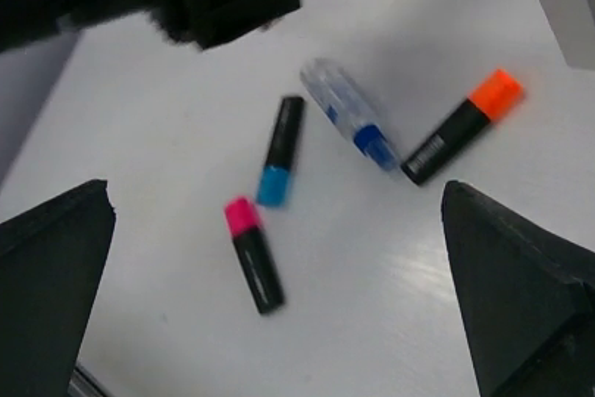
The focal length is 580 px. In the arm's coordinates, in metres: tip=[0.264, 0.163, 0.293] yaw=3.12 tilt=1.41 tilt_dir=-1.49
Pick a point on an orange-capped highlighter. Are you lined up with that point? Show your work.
Orange-capped highlighter: at (498, 94)
Where the gripper would land if it went straight down: (535, 340)
Error right in the image ≈ 0.009 m (as if seen from straight overhead; perspective puts the point's pixel left of the landing spot)
Error up in the image ≈ 0.166 m
Image right, in the arm's axes = (cos(yaw), sin(yaw)) = (cos(3.12), sin(3.12)) = (-1.000, 0.022)
Image up, in the arm's axes = (-sin(yaw), cos(yaw)) = (-0.022, -1.000)
Move = error right * image right + error up * image up = 0.009 * (-1.000, 0.022) + 0.166 * (-0.022, -1.000) = (-0.013, -0.166) m
New position = tip + move = (0.264, 0.163) + (-0.013, -0.166) = (0.251, -0.003) m
Length of the move = sqrt((-0.013)^2 + (-0.166)^2) = 0.167 m
Lined up (within 0.02 m)? 0.167 >= 0.02, so no
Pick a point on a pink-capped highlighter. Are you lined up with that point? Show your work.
Pink-capped highlighter: at (250, 243)
Where the gripper would land if it went straight down: (535, 340)
Error right in the image ≈ -0.213 m
Error up in the image ≈ 0.092 m
Image right, in the arm's axes = (cos(yaw), sin(yaw)) = (cos(3.12), sin(3.12)) = (-1.000, 0.022)
Image up, in the arm's axes = (-sin(yaw), cos(yaw)) = (-0.022, -1.000)
Move = error right * image right + error up * image up = -0.213 * (-1.000, 0.022) + 0.092 * (-0.022, -1.000) = (0.211, -0.097) m
New position = tip + move = (0.264, 0.163) + (0.211, -0.097) = (0.475, 0.066) m
Length of the move = sqrt(0.211^2 + (-0.097)^2) = 0.232 m
Lined up (within 0.02 m)? 0.232 >= 0.02, so no
